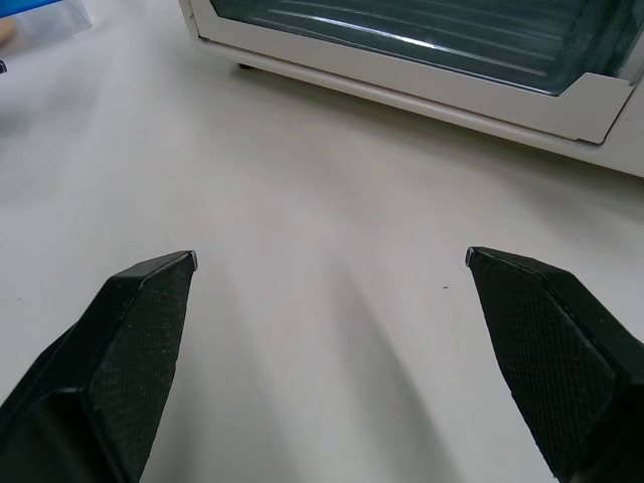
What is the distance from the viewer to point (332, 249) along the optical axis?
18.0cm

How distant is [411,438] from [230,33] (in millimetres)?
246

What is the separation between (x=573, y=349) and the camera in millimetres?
64

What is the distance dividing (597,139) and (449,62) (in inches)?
2.94

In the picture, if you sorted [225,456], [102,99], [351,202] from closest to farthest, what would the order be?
[225,456]
[351,202]
[102,99]

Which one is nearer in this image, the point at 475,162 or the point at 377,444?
the point at 377,444

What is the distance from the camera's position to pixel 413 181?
0.203 metres

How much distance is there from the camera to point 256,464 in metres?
0.125

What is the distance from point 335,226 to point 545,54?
0.150 meters

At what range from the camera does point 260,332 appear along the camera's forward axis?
0.516 ft

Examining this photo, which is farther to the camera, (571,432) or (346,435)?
(346,435)

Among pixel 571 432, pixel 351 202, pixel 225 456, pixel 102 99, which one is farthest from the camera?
pixel 102 99

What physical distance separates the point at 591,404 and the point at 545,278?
0.022 metres

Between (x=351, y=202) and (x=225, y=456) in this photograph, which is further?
(x=351, y=202)

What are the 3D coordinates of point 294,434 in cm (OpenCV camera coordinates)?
(-0.7, 6.5, 13.2)

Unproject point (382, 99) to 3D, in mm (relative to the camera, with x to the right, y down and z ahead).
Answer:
(37, -76, 217)

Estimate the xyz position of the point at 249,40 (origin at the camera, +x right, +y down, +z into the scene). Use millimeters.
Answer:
(-41, -123, 246)

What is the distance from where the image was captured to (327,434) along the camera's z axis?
131mm

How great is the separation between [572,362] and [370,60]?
0.183 meters

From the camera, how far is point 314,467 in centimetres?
12.5

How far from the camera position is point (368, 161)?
21.7cm

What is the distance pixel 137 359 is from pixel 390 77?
18.8cm

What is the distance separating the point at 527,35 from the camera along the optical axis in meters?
0.228
